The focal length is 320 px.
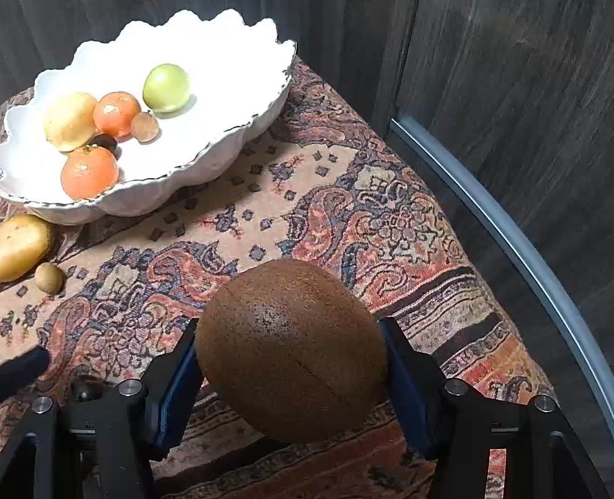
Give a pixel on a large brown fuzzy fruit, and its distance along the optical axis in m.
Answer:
(292, 349), 0.081 m

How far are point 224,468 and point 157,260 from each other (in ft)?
0.447

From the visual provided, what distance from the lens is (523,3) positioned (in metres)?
0.156

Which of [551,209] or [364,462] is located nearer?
[364,462]

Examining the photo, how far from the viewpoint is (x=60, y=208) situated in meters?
0.145

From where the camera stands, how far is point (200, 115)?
0.266 meters

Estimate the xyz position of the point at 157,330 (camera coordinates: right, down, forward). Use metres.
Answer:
(-0.089, 0.050, 0.177)

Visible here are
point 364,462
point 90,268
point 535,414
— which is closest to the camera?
point 535,414

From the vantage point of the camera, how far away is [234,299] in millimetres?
88

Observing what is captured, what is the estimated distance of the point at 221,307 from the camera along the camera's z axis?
8.9cm

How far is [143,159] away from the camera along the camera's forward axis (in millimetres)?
240

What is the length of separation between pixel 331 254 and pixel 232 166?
0.345 feet

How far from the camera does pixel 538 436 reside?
0.170ft

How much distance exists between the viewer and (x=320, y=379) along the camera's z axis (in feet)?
0.266

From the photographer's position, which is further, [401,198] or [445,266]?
[401,198]

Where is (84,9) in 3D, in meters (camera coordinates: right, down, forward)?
(-0.368, -0.399, 0.332)

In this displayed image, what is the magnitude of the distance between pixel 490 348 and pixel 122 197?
22.6cm

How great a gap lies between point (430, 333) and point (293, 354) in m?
0.122
